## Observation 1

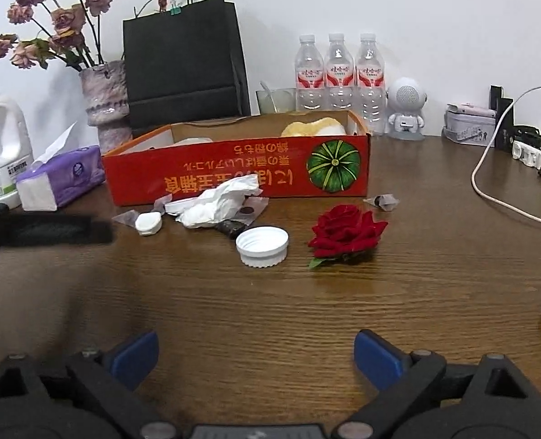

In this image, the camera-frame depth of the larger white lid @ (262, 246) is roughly 25.5 cm.
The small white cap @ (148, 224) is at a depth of 32.8 cm.
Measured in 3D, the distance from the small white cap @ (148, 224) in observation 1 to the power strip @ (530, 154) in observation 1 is 63.0 cm.
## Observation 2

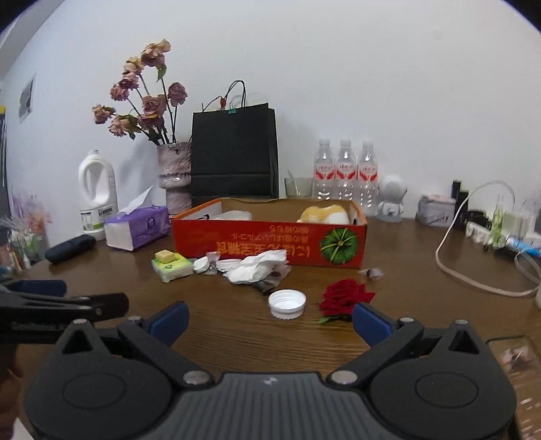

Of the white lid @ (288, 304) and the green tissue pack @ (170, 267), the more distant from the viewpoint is the green tissue pack.
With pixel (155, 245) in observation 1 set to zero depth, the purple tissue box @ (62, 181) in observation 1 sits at 14.1 cm.
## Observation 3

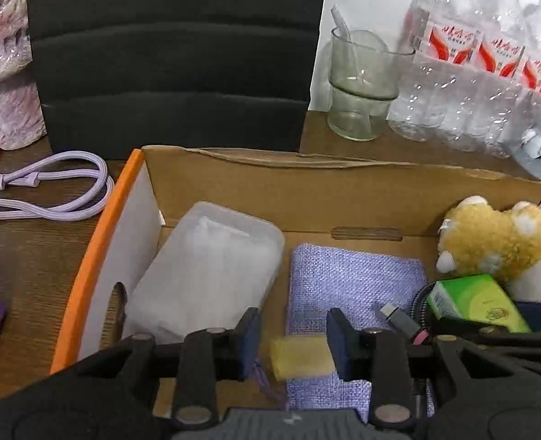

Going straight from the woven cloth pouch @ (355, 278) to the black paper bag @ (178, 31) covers 22.5 cm.
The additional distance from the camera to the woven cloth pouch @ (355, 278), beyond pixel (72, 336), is 10.2 cm.
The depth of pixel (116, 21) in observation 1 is 69.9 cm.
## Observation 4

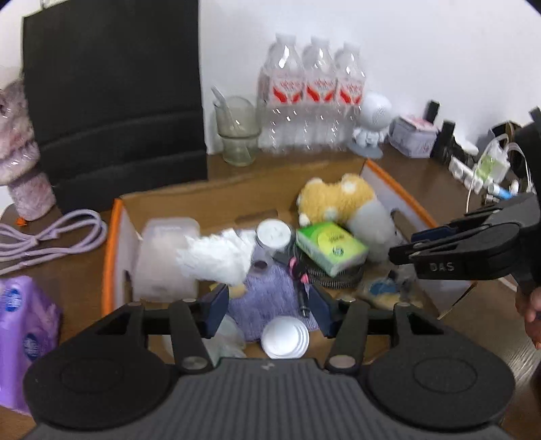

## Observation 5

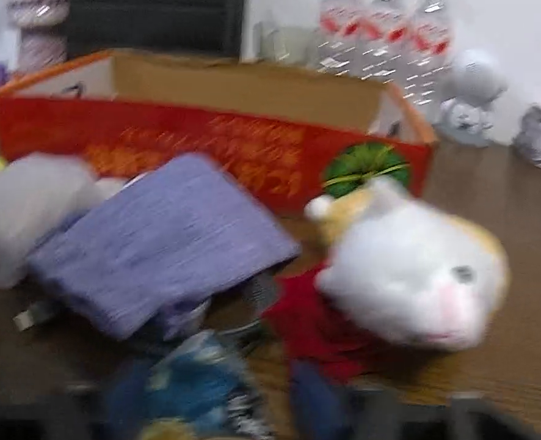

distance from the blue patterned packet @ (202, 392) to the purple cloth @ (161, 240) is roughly 9.1 cm
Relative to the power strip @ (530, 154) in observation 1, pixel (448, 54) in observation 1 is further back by 13.7 cm.
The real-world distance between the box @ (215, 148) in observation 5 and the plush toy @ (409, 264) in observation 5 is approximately 18.8 cm.
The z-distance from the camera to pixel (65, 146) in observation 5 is 31.8 cm.
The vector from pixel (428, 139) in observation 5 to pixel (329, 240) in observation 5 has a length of 11.4 cm.
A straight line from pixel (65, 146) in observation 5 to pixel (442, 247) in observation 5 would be 28.1 cm long.
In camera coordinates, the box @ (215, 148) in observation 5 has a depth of 30.1 cm.
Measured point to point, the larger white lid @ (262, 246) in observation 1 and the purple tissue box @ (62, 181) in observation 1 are 37.9 cm apart.
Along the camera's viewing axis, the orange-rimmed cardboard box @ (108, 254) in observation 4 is 18.8 cm out.
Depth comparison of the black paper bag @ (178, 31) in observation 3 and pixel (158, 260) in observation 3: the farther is the black paper bag @ (178, 31) in observation 3.
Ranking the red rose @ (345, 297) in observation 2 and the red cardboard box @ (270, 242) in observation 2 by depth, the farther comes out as the red cardboard box.
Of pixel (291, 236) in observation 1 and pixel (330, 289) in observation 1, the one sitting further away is pixel (291, 236) in observation 1.
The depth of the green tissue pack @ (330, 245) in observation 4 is 24.9 cm.
